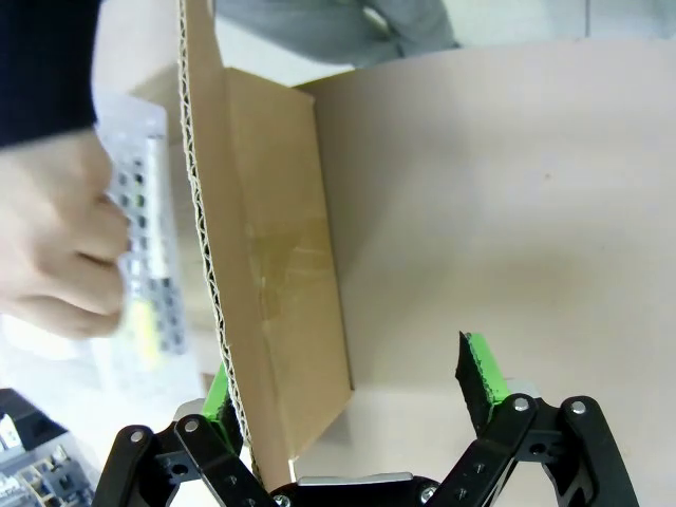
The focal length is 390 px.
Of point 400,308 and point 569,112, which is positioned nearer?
point 569,112

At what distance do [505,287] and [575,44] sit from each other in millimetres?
177

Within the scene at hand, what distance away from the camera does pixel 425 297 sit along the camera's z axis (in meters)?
0.274

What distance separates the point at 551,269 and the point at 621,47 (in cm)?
16.6

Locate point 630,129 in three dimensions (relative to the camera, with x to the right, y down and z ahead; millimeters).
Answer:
(192, -87, 182)

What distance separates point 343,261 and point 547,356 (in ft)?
0.562

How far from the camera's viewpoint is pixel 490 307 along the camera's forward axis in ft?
0.820

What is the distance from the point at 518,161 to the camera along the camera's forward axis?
227mm

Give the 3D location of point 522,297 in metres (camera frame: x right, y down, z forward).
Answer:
(0.128, 0.021, 0.237)

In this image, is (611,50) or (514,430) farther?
(611,50)

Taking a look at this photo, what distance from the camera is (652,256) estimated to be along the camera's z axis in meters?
0.186

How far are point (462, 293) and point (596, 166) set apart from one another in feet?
0.421

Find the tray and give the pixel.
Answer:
[143,243]

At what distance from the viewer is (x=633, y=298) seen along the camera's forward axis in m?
0.196

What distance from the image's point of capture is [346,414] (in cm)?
32.6

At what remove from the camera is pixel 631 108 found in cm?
17.9

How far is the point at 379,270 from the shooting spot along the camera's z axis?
291mm

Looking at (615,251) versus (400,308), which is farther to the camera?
(400,308)
